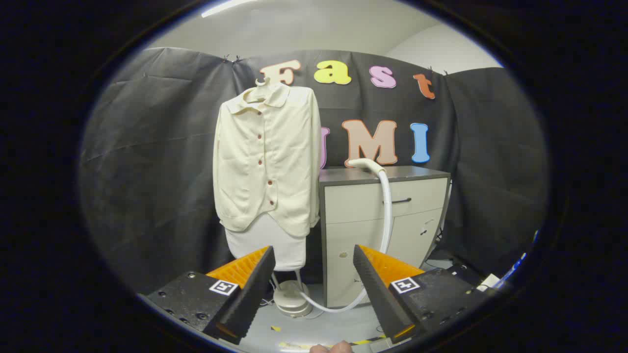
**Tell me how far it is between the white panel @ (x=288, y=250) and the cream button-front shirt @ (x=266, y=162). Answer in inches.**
14.0

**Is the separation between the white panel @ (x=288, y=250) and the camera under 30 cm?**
no

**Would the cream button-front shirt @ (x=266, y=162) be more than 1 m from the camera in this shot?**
no

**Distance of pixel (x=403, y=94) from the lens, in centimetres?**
78.4

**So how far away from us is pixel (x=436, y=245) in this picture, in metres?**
1.115

